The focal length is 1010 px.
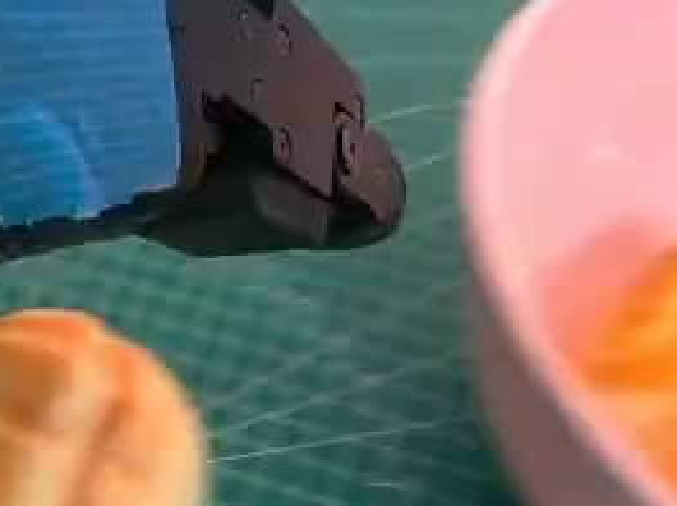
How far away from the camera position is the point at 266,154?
0.359 feet

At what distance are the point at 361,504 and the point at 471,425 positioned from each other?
3.8cm

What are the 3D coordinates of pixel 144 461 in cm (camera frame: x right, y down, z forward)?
(-4.0, 4.3, 20.3)

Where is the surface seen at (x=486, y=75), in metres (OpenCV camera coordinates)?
(0.028, -0.034, 0.210)

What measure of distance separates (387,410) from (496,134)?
8.9 cm

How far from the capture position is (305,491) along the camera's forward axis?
0.246 meters

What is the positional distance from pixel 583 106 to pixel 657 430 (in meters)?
0.079

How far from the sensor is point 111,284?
0.282 metres

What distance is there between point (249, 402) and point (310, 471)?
0.083ft

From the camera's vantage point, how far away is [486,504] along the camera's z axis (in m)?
0.251

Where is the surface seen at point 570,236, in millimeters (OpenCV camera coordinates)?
(58, -3, 269)

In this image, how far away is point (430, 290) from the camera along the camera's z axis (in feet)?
0.964

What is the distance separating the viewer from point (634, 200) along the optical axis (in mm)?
281

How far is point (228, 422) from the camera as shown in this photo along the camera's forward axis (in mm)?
256

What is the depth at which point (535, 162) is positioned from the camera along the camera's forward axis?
24.7 cm

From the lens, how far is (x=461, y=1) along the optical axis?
1.262 ft
